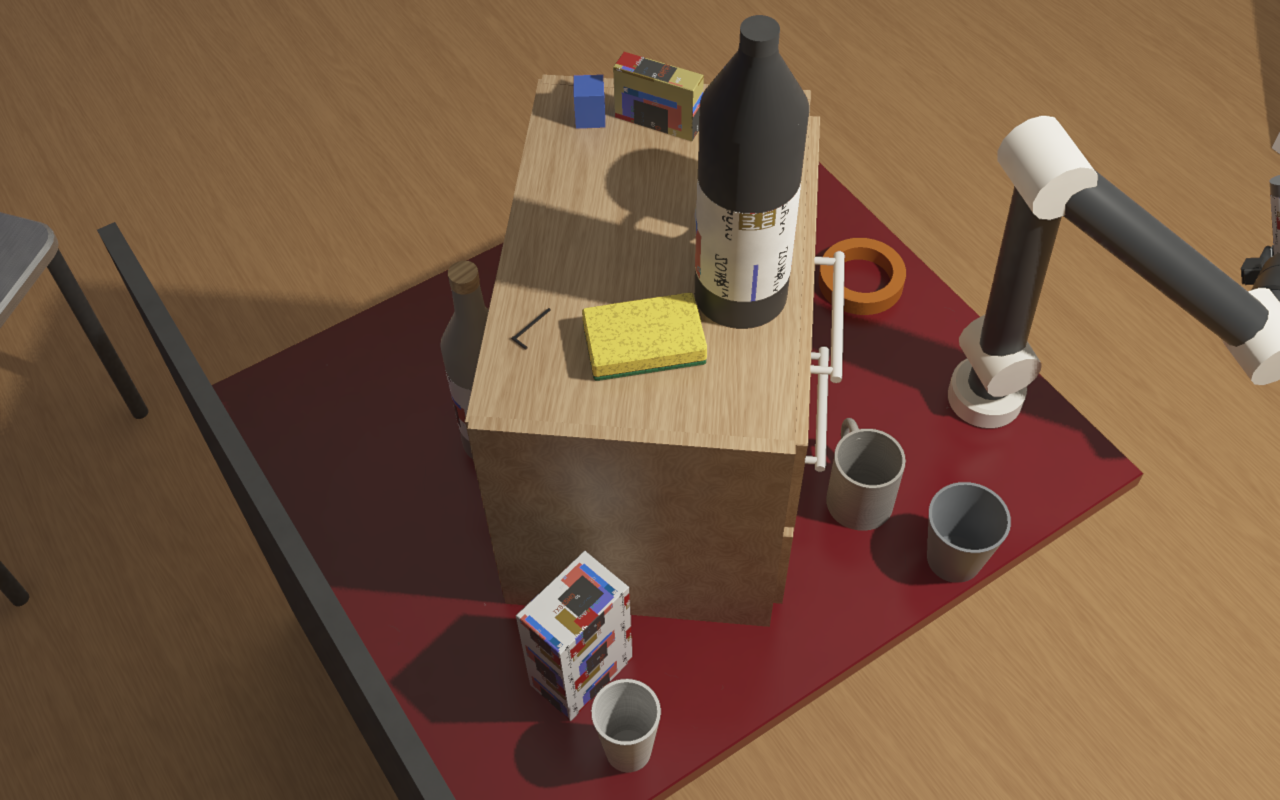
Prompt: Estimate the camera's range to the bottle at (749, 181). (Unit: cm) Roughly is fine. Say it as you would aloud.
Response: One hundred eight centimetres.

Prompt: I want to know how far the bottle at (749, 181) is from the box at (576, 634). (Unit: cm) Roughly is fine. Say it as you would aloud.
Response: Forty-six centimetres.

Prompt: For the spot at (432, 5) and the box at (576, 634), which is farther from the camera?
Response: The spot at (432, 5).

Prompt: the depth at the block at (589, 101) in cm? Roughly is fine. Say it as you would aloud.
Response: One hundred thirty-six centimetres.

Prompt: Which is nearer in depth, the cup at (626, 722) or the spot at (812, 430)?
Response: The cup at (626, 722).

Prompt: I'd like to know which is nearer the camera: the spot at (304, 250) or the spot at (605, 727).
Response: The spot at (605, 727).

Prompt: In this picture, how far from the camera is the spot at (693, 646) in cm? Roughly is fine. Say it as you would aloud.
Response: One hundred forty-three centimetres.

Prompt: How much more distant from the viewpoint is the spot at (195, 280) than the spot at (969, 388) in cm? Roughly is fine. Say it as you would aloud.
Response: Ninety-six centimetres.

